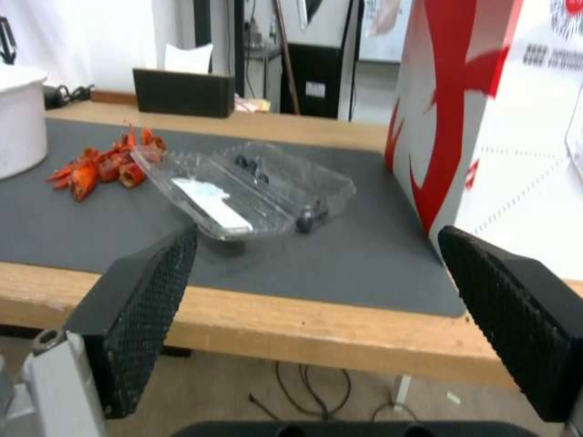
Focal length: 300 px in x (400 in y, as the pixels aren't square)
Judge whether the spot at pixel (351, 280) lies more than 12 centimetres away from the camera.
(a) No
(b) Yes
b
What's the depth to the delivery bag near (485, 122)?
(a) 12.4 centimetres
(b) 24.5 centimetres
b
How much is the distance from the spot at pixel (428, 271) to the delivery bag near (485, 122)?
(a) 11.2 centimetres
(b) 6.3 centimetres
a
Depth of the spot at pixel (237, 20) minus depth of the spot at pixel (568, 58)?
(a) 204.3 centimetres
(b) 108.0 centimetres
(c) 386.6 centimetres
b
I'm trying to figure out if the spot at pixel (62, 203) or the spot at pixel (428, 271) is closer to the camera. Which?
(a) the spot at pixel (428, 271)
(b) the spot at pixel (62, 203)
a
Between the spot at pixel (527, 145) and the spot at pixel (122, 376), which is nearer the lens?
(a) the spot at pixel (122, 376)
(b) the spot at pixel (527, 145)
a
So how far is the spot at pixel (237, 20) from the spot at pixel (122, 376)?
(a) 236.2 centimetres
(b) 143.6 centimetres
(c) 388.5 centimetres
b
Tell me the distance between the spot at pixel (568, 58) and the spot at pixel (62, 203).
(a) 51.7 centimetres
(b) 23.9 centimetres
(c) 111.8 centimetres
a
